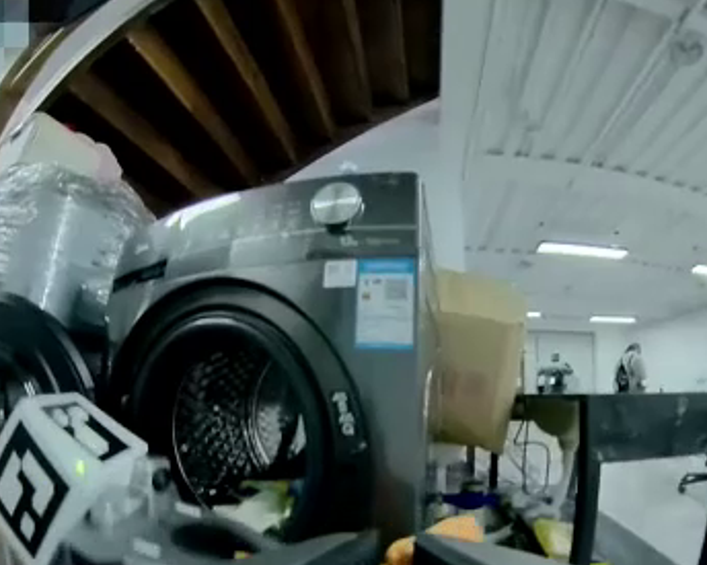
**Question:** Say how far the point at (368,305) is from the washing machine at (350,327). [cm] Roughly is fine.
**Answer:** about 3 cm

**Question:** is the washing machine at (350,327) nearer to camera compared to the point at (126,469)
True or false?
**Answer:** false

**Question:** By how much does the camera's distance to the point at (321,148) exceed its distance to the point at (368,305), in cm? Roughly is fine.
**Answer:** about 164 cm

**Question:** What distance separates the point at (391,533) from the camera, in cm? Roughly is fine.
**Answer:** about 27 cm

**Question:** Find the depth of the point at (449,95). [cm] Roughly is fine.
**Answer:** about 200 cm

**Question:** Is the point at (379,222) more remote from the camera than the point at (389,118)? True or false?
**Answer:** false

